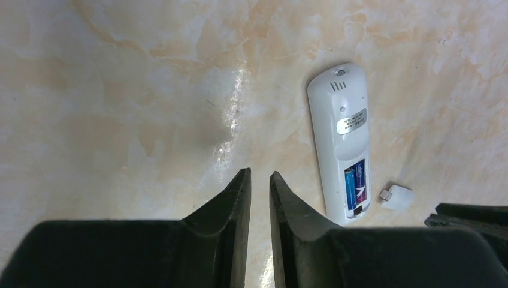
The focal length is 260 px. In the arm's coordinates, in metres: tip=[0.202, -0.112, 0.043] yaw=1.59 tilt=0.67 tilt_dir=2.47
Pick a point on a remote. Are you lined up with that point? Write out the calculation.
Remote: at (344, 144)
Spot straight below the gripper: (236, 156)
Gap right in the picture ≈ 0.076 m
Gap up in the picture ≈ 0.004 m
Picture right, in the arm's axes = (cos(yaw), sin(yaw)) = (cos(1.59), sin(1.59)) = (-0.019, 1.000)
Picture up, in the arm's axes = (-sin(yaw), cos(yaw)) = (-1.000, -0.019)
Move = gap right × picture right + gap up × picture up = 0.076 × (-0.019, 1.000) + 0.004 × (-1.000, -0.019) = (-0.005, 0.076) m
Goal = tip + move = (0.202, -0.112) + (-0.005, 0.076) = (0.197, -0.036) m
Length of the move = √((-0.005)² + 0.076²) = 0.076 m
Lined up (within 0.02 m)? 0.076 ≥ 0.02, so no
